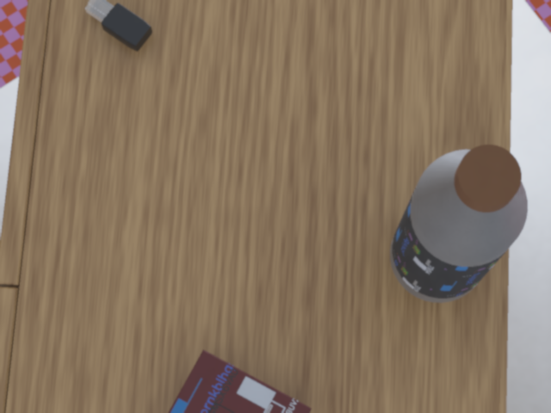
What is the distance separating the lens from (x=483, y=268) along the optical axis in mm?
678

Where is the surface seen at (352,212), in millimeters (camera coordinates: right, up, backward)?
(47, -4, -785)

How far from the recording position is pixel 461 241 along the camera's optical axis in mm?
638

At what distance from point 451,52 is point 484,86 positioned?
30 mm

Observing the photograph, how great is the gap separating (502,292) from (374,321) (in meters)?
0.080

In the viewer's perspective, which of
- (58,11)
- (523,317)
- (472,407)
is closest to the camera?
(472,407)

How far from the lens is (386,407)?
75.6cm

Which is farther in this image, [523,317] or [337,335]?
[523,317]

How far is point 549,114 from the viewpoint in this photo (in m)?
1.374

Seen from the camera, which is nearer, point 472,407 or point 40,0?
point 472,407

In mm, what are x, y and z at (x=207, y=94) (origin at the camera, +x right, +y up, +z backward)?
(-43, 70, -802)

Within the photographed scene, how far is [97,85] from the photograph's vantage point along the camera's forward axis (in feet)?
2.634

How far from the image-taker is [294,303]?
0.770m

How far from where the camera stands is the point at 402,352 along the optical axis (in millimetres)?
764

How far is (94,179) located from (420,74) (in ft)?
0.702

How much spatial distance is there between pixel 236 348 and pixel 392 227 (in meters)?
0.120

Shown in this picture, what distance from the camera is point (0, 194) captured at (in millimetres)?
1345
